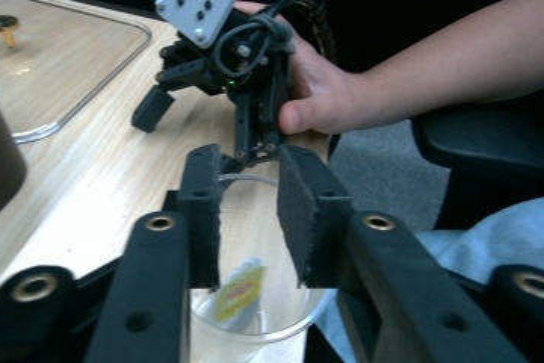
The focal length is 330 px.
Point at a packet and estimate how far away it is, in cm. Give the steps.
Pixel: (239, 291)
Edge pixels: (215, 326), (267, 268)
Apparent size = √((267 − 215)² + (326 − 268)²) = 78 px
True size ≈ 5.0 cm
Distance from the camera = focal length × true size / apparent size = 330 × 5.0 / 78 = 21.2 cm
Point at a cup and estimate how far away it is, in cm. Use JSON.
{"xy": [257, 313], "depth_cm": 19.9}
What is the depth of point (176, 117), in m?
0.32
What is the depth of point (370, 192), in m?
1.18
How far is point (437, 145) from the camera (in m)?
0.28
